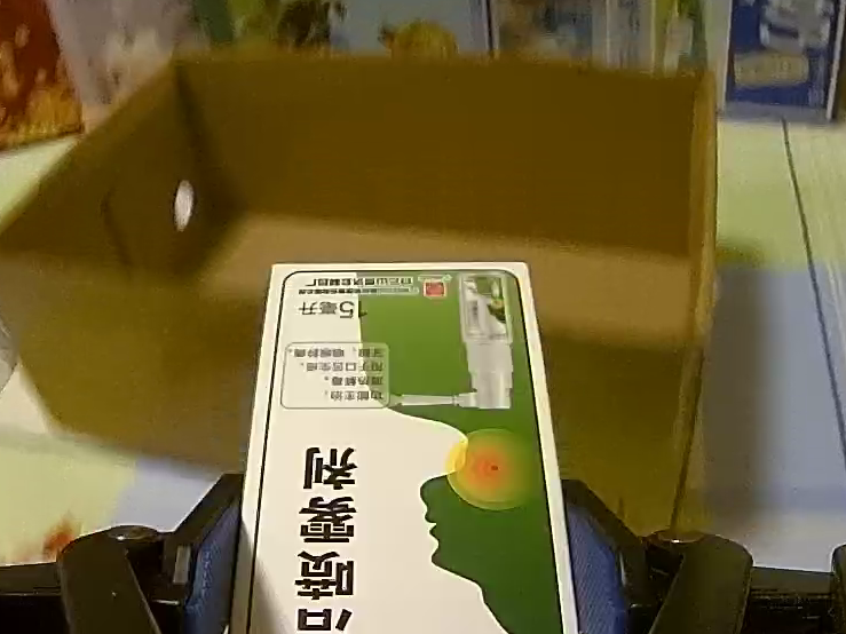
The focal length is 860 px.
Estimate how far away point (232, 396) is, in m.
0.37
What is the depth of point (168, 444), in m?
0.42
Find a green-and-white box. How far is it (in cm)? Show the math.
Position in the image: (445, 401)
Opposite edges: (244, 498), (562, 509)
Apparent size = sqrt((562 - 244)^2 + (509 - 498)^2) = 318 px
True size: about 4.6 cm
Distance = focal length * true size / apparent size = 860 * 4.6 / 318 = 12.4 cm
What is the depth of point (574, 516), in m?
0.12
